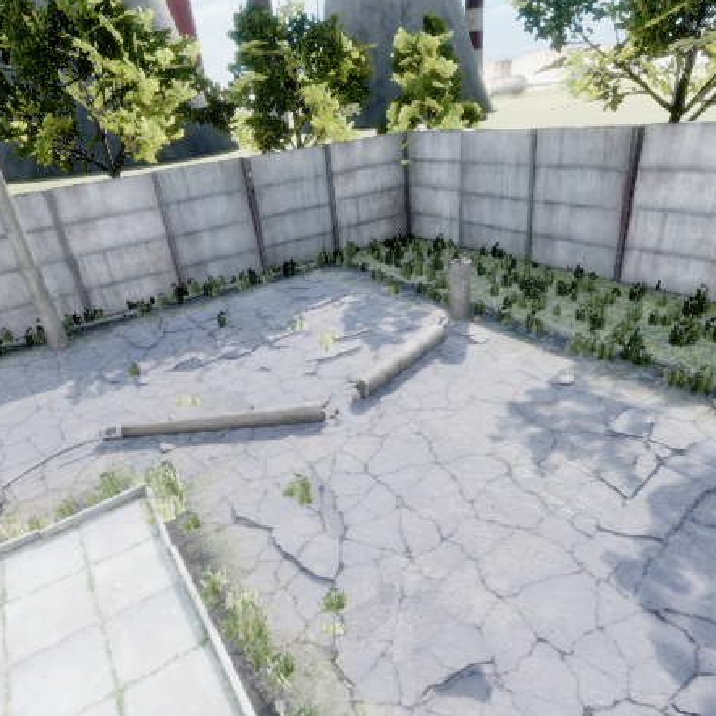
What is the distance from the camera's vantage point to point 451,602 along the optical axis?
18.5 ft

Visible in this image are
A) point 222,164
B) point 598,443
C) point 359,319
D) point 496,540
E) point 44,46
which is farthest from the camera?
point 44,46

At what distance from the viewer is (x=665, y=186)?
12.7 m

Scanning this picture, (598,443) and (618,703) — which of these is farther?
(598,443)

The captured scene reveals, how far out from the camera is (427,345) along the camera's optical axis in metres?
11.1

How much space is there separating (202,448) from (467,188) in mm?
12968

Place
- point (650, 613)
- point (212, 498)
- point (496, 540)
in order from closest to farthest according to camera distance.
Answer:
1. point (650, 613)
2. point (496, 540)
3. point (212, 498)

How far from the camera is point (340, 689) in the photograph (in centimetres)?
481

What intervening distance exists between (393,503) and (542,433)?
2.85m

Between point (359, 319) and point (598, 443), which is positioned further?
point (359, 319)

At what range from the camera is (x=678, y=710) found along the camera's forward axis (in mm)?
4431

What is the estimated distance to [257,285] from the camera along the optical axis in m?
17.0

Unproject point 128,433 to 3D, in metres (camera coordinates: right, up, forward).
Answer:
(-4.14, -1.38, 9.02)

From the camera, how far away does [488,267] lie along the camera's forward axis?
16.5 meters

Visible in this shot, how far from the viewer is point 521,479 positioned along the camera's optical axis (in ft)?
24.3

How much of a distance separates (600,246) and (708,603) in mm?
10854

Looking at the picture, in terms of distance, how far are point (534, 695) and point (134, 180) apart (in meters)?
15.3

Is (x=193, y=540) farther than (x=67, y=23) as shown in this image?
No

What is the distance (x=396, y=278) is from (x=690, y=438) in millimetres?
9580

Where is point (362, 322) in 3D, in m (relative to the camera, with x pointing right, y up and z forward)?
(0.09, 0.86, 13.26)

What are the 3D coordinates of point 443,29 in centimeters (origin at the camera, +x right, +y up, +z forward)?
(286, 1111, 1870)

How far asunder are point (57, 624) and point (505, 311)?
428 inches

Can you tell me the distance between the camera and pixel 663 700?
4.57m
